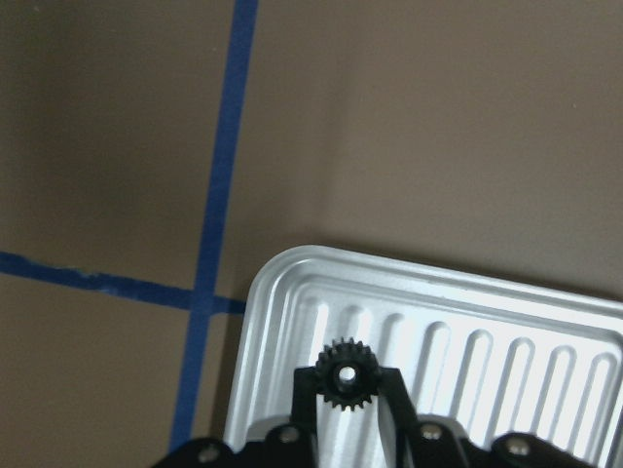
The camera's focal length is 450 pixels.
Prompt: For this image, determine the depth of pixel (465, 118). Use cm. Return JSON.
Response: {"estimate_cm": 19.7}

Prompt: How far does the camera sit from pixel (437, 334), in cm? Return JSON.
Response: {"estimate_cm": 20.6}

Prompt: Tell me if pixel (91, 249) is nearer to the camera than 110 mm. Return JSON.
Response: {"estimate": false}

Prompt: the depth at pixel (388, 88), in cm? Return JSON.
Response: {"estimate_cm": 19.6}

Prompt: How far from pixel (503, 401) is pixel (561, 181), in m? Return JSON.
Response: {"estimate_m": 0.104}

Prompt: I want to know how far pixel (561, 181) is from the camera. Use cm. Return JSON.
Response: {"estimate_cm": 20.0}

